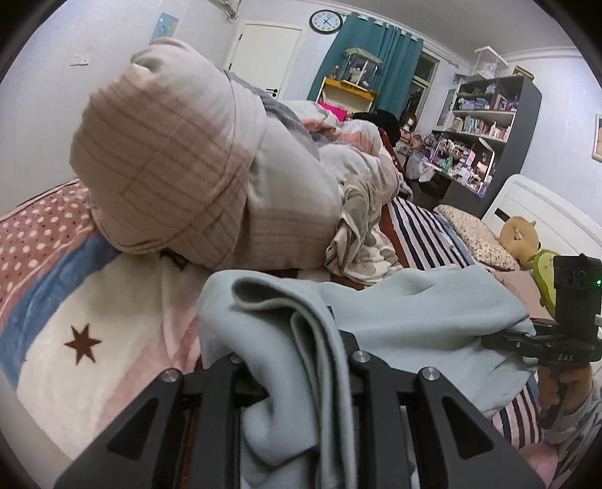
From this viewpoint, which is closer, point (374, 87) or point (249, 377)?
point (249, 377)

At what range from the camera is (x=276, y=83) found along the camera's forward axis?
239.1 cm

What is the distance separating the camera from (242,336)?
3.06 inches

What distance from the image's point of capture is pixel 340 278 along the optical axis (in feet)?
1.394

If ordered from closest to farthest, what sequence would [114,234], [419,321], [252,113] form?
1. [419,321]
2. [114,234]
3. [252,113]

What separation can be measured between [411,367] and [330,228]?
247mm

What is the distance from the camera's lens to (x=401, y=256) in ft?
2.017

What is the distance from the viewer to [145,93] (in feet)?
0.385

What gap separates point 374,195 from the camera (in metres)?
0.404

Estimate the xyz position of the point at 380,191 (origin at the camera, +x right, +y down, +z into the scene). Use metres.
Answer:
(0.266, -0.202, 0.700)

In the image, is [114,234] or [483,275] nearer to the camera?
[483,275]

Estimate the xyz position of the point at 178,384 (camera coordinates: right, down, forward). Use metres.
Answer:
(-0.041, 0.045, 0.061)

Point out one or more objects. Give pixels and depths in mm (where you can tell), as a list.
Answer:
- star blanket (83, 324)
- light blue pants (406, 312): 154 mm
- rolled striped duvet (181, 158): 170 mm

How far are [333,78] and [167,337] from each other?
291.1 cm

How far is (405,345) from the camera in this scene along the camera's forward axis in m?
0.130

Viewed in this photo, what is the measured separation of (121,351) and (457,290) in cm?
34.8

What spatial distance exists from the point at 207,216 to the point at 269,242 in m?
0.102

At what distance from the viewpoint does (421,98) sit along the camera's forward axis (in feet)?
7.287
